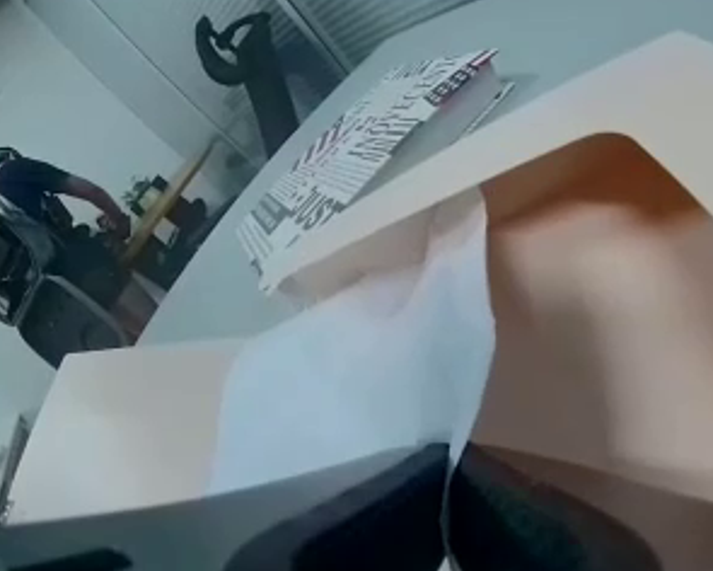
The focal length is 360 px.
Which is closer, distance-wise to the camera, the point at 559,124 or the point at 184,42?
the point at 559,124

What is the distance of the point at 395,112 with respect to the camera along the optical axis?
0.947 feet

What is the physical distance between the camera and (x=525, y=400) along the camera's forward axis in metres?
0.12

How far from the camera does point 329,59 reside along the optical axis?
2.875 feet

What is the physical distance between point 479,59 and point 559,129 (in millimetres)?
177

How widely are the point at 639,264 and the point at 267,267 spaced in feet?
0.78

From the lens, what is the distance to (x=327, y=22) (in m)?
0.78

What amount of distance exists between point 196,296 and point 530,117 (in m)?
0.45

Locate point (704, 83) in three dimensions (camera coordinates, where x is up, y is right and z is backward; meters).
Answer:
(0.067, 0.109, -0.074)

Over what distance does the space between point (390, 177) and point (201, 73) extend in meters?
1.50

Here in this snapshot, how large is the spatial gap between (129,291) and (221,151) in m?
0.99

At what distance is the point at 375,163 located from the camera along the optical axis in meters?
0.25

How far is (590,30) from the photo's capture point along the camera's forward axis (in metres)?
0.23

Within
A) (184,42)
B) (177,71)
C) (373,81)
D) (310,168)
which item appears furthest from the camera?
(177,71)

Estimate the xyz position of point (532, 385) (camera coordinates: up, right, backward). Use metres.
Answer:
(-0.039, 0.065, -0.125)

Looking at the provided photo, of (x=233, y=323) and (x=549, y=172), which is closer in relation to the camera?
(x=549, y=172)

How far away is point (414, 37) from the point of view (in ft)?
1.84

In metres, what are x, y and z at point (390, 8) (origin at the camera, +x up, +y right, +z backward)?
(0.566, 0.042, -0.641)

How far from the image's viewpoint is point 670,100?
0.279 ft

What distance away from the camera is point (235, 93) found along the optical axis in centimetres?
133.8

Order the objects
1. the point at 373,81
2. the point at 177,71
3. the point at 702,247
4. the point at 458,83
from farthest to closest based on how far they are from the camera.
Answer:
the point at 177,71
the point at 373,81
the point at 458,83
the point at 702,247

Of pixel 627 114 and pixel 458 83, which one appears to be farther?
pixel 458 83

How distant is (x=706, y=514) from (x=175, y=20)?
5.351 ft
